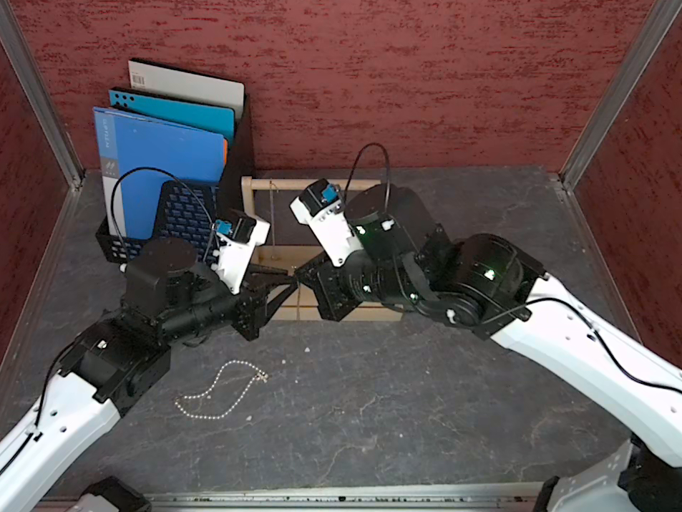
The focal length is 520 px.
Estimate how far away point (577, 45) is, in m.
1.014
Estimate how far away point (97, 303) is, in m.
1.010
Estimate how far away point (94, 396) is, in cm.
47.9
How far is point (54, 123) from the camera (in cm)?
112.5
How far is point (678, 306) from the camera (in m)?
0.920
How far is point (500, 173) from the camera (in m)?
1.233
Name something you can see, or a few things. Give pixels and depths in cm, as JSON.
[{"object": "pearl bead necklace", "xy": [263, 376], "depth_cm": 91.3}, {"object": "white grey folder", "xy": [147, 78], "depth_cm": 101.3}]
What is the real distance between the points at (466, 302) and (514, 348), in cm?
6.6
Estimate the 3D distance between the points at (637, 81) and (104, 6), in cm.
104.2
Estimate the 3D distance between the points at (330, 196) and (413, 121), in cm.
68.2
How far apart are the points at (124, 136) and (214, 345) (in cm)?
41.1
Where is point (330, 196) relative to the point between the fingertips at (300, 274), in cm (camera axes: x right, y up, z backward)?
3.3, 9.4, 11.0
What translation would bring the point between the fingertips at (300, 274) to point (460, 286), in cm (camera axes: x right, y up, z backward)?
13.5, 1.3, 22.8
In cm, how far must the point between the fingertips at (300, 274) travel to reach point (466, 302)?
26.6
